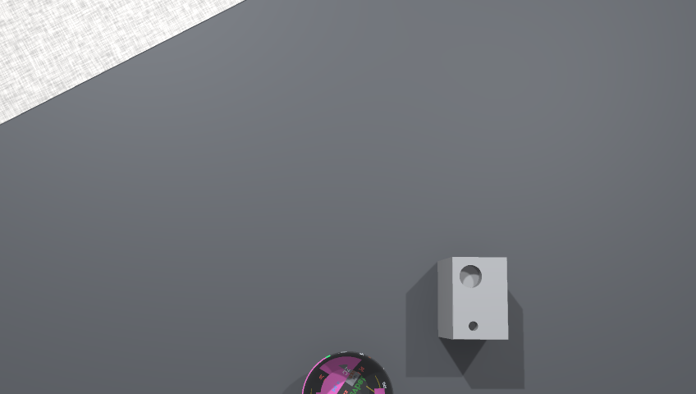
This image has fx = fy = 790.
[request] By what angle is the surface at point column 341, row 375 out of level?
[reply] 0 degrees.
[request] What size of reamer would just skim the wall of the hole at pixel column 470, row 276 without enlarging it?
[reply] 2.2cm.
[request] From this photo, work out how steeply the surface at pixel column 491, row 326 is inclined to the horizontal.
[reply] 0 degrees.
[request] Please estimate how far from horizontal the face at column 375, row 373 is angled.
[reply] 61 degrees.
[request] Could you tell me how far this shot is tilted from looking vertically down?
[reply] 9 degrees.
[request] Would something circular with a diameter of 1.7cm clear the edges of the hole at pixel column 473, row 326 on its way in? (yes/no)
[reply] No.
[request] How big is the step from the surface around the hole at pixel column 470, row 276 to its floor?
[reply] 1.3cm.
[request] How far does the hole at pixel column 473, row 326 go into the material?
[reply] 1.1cm.
